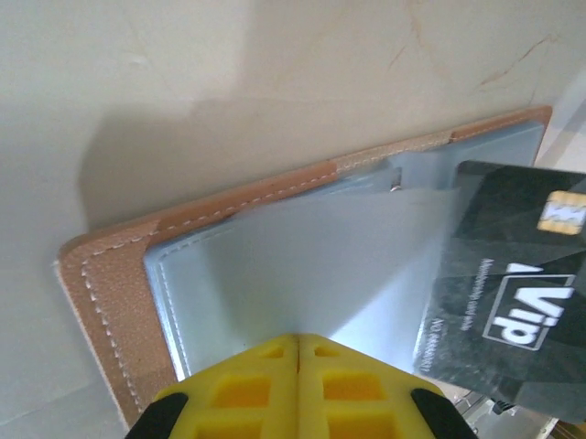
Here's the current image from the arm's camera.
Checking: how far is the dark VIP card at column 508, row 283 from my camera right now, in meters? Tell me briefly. The dark VIP card at column 508, row 283 appears at a camera distance of 0.103 meters.
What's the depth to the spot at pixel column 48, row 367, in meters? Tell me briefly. The distance from the camera to the spot at pixel column 48, row 367 is 0.067 meters.
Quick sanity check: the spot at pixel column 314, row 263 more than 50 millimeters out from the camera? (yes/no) yes
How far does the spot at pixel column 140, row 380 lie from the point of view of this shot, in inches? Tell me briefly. The distance from the camera to the spot at pixel column 140, row 380 is 3.0 inches.
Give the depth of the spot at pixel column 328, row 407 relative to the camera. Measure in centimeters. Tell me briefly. The spot at pixel column 328, row 407 has a depth from the camera of 5.9 centimeters.
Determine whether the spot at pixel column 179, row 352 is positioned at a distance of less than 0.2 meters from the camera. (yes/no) yes
